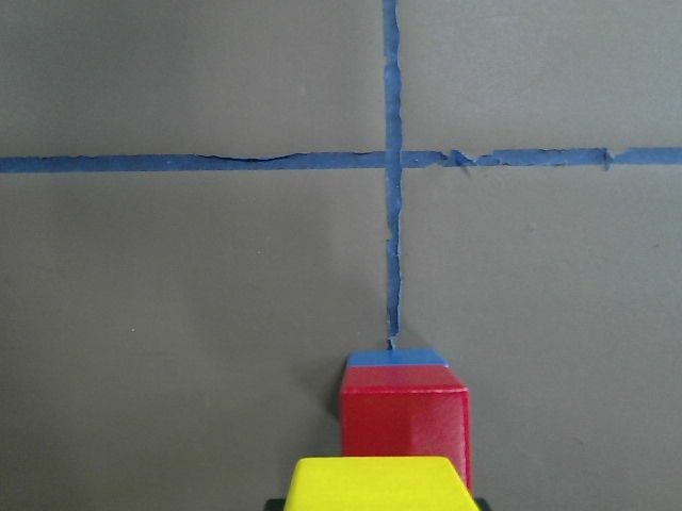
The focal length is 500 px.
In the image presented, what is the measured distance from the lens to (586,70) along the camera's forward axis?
292mm

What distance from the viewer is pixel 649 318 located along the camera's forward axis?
28.8 cm

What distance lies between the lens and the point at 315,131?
0.295 meters

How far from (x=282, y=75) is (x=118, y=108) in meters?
0.101

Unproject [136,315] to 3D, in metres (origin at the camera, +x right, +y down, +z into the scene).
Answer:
(-0.122, 0.034, 0.296)

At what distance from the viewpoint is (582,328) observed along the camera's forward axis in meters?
0.289

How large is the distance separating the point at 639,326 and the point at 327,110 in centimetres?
22.3

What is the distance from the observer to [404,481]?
14.7 cm

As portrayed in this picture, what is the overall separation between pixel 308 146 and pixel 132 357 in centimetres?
16.4

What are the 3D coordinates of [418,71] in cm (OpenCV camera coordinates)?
(4.6, -11.1, 29.5)

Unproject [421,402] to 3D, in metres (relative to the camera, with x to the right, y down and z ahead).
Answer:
(0.032, 0.058, 0.200)

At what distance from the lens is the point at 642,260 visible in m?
0.289

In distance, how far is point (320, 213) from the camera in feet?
0.965

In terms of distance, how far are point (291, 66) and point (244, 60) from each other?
29 millimetres

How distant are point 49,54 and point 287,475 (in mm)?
292

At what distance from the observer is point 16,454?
0.295 m

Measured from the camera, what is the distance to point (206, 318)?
29.5 centimetres

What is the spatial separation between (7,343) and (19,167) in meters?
0.107
